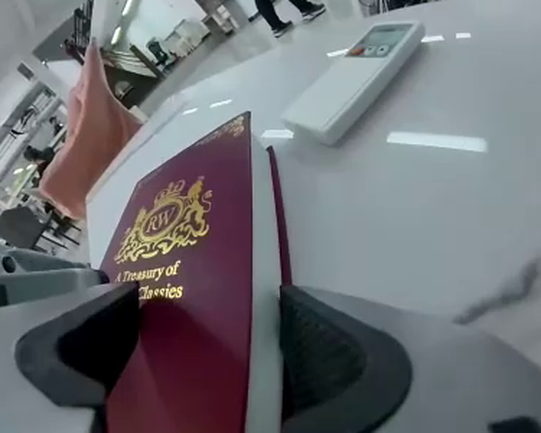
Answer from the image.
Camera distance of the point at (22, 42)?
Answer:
about 52.5 inches
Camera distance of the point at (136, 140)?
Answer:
about 23.3 inches
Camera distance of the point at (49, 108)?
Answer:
about 76.1 inches
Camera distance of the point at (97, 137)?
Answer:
about 25.0 inches
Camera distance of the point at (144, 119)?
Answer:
about 112.8 inches
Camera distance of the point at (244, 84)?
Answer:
about 13.9 inches
